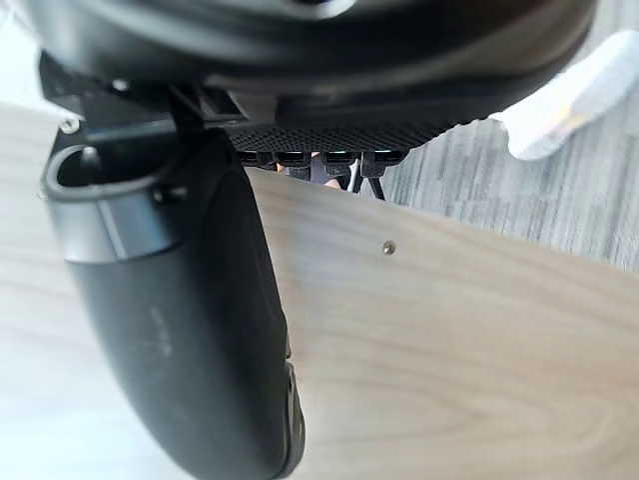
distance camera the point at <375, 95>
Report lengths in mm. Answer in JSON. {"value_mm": 51}
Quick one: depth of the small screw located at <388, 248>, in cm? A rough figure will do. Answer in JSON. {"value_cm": 16}
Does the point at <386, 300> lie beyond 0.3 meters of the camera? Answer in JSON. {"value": false}
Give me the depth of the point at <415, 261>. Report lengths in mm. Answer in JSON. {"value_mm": 165}
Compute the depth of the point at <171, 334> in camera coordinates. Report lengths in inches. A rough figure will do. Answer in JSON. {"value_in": 2}
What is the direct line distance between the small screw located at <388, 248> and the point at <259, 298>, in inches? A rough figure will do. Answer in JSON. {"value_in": 4}
